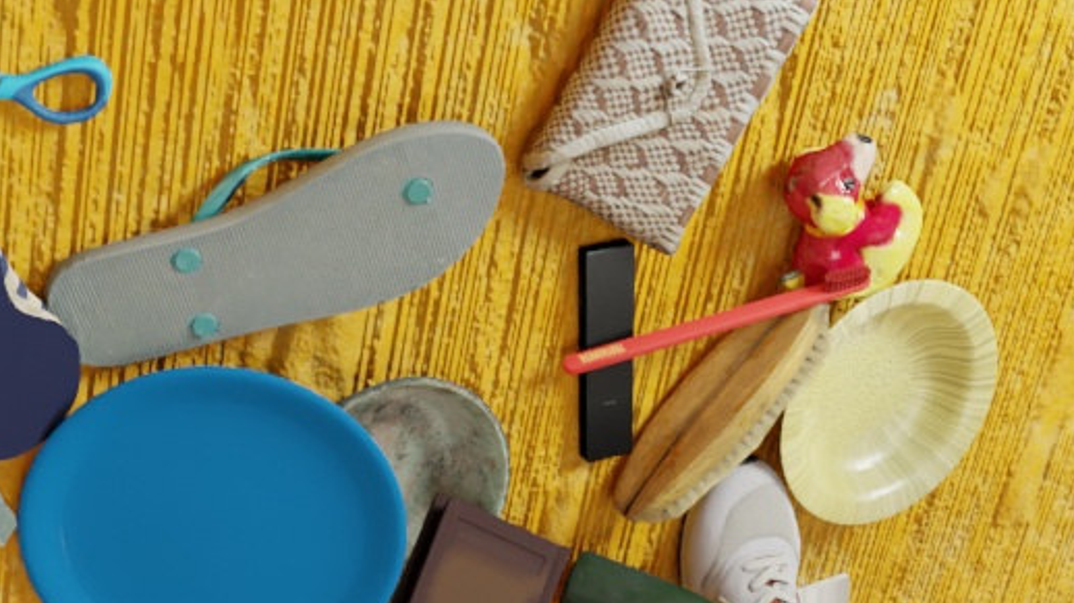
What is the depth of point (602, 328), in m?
1.223
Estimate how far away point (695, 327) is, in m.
1.211
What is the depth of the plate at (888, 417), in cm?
134.2
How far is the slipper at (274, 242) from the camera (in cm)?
107.2
